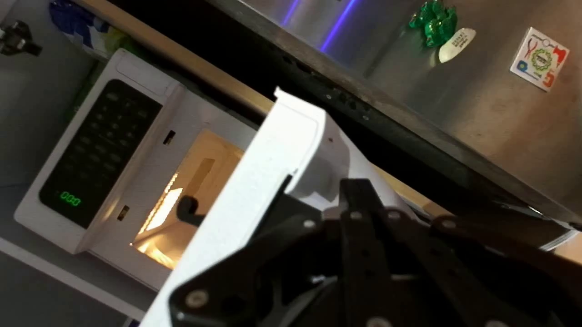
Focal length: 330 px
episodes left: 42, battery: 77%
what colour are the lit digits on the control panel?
The lit digits are green.
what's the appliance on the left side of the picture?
a white microwave
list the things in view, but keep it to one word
microwave
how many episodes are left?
There are 42 episodes left.
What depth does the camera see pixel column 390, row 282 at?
About 8.5cm
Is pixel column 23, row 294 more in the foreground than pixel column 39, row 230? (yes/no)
No
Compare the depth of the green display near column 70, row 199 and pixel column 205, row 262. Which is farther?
The green display near column 70, row 199
